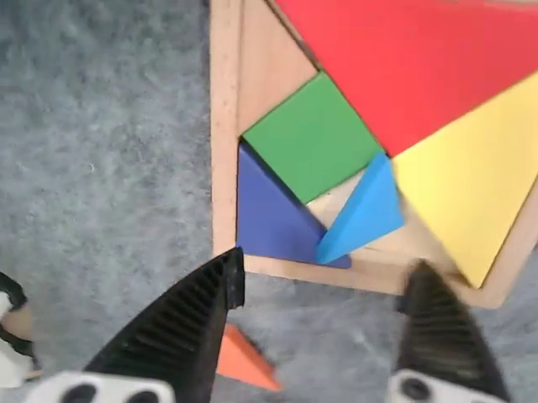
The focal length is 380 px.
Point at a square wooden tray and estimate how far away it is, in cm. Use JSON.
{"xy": [224, 126], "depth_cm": 13.8}
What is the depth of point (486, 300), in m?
0.17
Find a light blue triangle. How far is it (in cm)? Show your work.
Pixel: (366, 211)
Edge pixels: (345, 204), (390, 232)
Apparent span = √((390 − 345)² + (232 − 204)²) = 53 px
Physical span ≈ 2.1 cm
Distance = focal length × physical span ÷ apparent span = 380 × 2.1 ÷ 53 = 15.1 cm
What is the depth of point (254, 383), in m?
0.22
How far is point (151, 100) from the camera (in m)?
0.15
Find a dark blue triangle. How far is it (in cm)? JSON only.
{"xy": [269, 218], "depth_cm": 15.7}
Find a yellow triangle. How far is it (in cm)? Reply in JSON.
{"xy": [462, 193], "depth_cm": 14.3}
